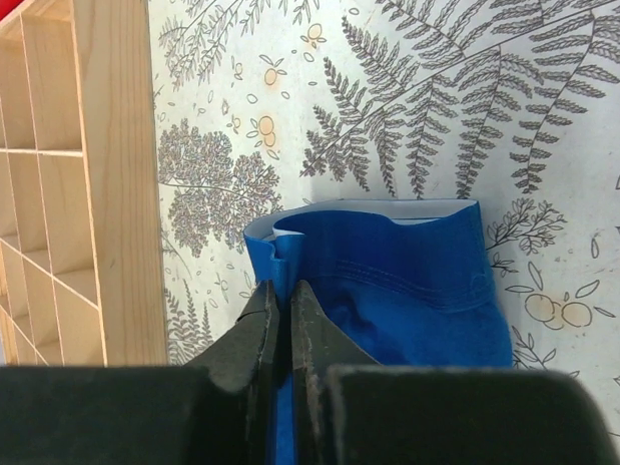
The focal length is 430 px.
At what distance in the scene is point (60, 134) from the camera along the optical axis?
35.5cm

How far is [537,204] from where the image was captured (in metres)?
0.142

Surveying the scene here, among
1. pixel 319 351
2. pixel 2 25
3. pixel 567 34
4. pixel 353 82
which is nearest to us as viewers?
pixel 319 351

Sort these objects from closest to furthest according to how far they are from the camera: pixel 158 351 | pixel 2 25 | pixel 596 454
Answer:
pixel 596 454 < pixel 158 351 < pixel 2 25

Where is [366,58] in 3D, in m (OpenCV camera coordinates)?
(0.023, -0.071, 0.178)

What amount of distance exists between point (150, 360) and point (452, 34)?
0.979ft

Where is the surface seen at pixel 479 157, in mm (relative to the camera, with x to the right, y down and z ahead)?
(58, -26, 153)

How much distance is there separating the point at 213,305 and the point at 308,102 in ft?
0.491

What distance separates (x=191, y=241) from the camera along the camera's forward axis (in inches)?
11.46

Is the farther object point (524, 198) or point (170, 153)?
point (170, 153)

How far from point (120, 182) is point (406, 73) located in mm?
210

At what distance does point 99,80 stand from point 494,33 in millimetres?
235

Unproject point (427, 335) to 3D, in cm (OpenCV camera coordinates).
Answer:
(4.2, 3.7, 15.8)

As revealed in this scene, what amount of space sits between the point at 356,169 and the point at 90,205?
18.8 centimetres

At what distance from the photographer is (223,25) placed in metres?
0.237

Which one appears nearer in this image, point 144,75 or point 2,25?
point 144,75

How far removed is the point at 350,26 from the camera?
0.181 meters

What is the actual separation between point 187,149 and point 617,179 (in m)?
0.229

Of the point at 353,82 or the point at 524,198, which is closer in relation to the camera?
the point at 524,198

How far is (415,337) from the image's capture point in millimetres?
159

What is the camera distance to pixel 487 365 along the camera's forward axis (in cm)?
15.1

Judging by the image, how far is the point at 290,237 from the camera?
0.443ft

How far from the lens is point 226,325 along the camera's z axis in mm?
276
